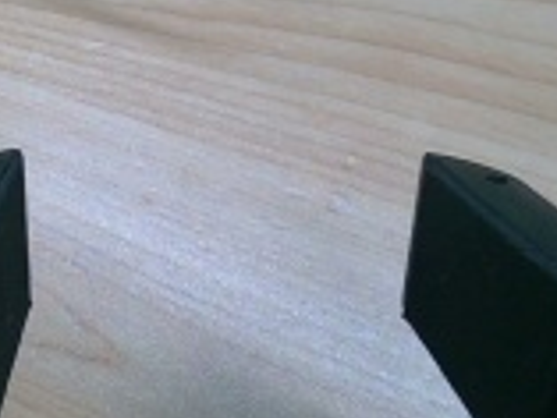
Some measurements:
<question>How much distance separates the camera from point <328, 285> in meters? Format: JSON</question>
<answer>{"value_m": 0.145}</answer>
<question>Where along the depth axis is point <477, 256>, counting from the camera in meters? Format: JSON</question>
<answer>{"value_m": 0.090}</answer>
<question>How far from the camera would you say point <438, 334> is in meters? Format: JSON</question>
<answer>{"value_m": 0.099}</answer>
